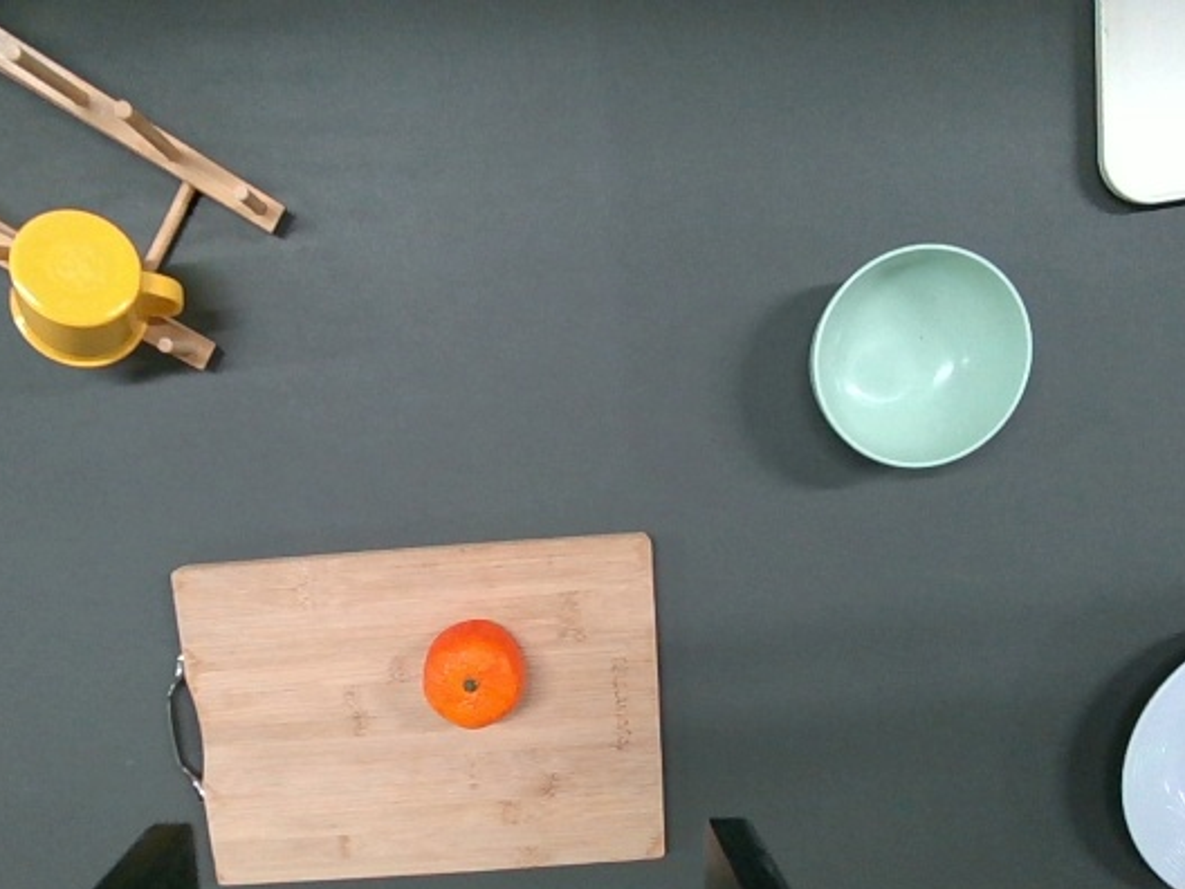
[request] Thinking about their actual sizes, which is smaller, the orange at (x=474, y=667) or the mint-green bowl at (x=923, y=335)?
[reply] orange
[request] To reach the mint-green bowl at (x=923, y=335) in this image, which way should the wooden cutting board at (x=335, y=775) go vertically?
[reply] up
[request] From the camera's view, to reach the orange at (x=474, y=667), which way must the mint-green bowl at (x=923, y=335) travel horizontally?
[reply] left
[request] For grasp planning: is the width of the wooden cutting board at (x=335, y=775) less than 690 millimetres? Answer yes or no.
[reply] Yes
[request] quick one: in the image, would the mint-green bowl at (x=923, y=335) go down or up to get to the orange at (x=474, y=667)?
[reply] down
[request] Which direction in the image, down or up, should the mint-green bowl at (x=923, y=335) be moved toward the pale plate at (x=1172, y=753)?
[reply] down
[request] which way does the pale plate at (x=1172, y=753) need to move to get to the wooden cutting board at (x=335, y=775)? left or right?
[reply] left
